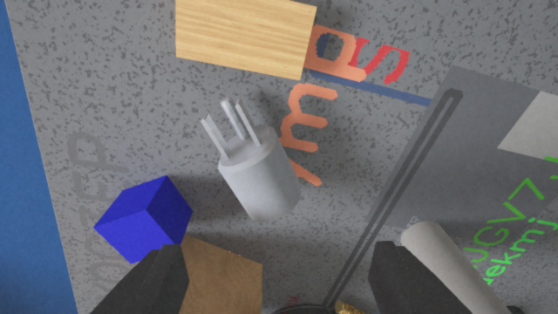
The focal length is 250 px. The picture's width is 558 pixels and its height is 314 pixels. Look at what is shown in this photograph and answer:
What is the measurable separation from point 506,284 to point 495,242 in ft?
0.173

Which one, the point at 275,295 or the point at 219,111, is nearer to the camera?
the point at 219,111

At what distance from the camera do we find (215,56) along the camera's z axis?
84mm

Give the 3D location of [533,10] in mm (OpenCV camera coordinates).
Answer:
(94, -54, 93)

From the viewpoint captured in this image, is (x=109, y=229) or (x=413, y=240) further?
(x=413, y=240)

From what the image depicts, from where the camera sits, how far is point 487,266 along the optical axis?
0.168m

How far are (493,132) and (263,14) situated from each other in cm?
11.6

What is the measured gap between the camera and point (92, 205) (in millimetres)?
128

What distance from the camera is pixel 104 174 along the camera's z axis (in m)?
0.119

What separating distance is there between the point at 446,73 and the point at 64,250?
0.698ft

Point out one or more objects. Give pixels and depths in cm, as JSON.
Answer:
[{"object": "block", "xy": [246, 34], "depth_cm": 8.1}, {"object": "cylinder", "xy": [452, 267], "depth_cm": 11.9}, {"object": "charger", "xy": [255, 165], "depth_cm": 8.4}]

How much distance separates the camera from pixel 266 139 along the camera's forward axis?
0.303 feet

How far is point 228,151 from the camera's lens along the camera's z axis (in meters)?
0.093

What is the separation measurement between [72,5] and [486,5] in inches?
5.71

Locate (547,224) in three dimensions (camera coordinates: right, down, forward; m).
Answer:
(0.160, 0.040, 0.151)

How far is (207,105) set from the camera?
10.5 centimetres

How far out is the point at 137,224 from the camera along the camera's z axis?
103 mm
